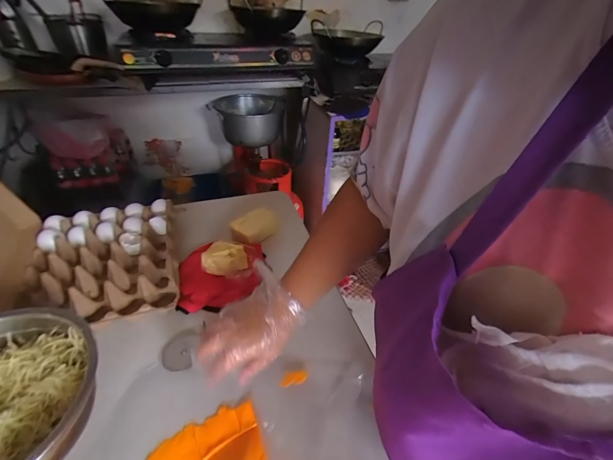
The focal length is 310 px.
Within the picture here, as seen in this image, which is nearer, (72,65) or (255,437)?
(255,437)

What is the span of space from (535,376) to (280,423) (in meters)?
0.335

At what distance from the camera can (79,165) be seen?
47.21 inches

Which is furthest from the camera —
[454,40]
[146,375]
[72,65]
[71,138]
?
[71,138]

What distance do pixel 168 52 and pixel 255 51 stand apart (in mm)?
299

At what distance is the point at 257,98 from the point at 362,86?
55.3 centimetres

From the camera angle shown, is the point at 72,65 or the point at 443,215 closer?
the point at 443,215

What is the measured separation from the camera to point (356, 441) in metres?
0.384

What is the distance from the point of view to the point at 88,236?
0.602 m

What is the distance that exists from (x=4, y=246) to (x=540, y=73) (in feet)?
2.600

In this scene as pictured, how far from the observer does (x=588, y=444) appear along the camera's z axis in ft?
0.403

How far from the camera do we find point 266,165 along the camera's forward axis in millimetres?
1389

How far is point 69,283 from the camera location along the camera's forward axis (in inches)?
21.80

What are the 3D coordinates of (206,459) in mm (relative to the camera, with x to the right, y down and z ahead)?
(-118, 271, 369)

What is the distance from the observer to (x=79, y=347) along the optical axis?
0.391 metres

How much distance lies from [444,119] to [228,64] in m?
1.133

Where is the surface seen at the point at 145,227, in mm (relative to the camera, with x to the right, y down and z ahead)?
(-314, -5, 611)

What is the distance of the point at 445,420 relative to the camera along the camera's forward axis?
154mm

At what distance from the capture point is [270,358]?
0.393 metres

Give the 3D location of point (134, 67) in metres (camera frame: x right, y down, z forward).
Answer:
(-0.565, -0.532, 1.026)

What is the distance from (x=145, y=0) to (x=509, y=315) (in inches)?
59.91

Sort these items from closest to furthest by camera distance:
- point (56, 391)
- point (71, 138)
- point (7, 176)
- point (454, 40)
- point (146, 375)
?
point (454, 40)
point (56, 391)
point (146, 375)
point (71, 138)
point (7, 176)

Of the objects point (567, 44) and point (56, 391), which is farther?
point (56, 391)
